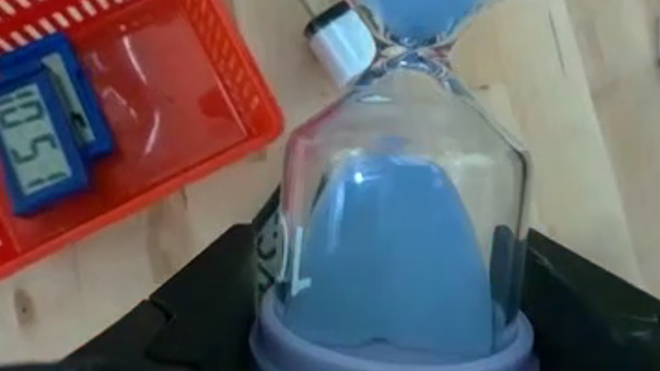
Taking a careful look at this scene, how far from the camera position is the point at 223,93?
297mm

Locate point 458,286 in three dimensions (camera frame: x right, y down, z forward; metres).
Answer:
(0.016, 0.013, 0.077)

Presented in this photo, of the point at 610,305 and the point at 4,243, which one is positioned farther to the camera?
the point at 4,243

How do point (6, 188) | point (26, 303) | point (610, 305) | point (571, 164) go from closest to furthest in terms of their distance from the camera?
1. point (610, 305)
2. point (6, 188)
3. point (26, 303)
4. point (571, 164)

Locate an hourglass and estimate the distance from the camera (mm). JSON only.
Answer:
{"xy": [401, 182], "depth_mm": 76}

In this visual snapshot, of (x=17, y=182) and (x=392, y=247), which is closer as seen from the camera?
(x=392, y=247)

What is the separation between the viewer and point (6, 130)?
10.40 inches

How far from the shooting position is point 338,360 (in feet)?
0.25

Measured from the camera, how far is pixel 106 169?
290 millimetres

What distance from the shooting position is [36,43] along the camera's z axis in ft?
0.91

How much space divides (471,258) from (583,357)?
1.9 centimetres

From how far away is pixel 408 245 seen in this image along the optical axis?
7.6 cm

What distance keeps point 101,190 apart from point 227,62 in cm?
8.7

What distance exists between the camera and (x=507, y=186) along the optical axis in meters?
0.08

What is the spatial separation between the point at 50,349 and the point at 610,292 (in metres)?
0.27

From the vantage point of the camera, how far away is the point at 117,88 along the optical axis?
0.963 feet

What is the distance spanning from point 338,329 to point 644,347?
3.6 cm

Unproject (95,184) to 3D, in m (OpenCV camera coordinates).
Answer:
(-0.112, -0.001, 0.289)

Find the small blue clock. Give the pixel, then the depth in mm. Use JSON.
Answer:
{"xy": [36, 147], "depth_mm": 263}
